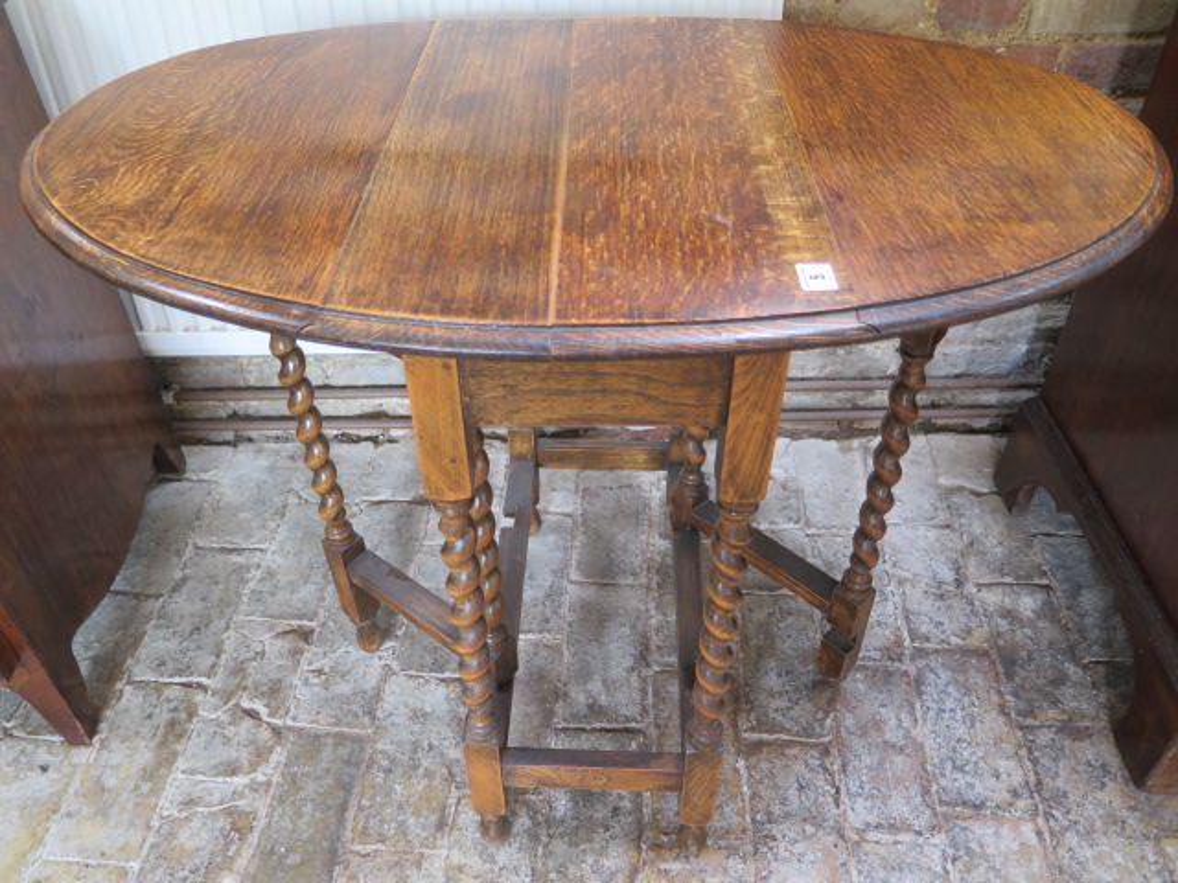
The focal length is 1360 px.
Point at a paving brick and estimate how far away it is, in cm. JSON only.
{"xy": [124, 777], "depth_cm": 134.4}
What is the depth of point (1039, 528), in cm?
160.3
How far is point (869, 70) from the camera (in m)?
1.181
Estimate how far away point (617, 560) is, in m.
1.567
